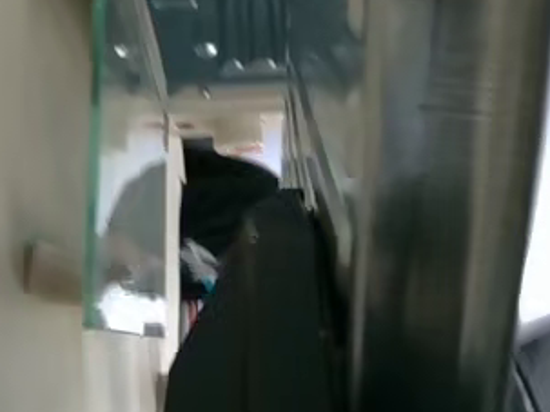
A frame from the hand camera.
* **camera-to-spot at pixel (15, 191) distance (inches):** 9
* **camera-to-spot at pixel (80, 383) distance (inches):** 13
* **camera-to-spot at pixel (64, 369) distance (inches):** 12
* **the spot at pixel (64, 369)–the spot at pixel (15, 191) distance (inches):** 4
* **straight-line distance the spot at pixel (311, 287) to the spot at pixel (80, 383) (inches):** 11
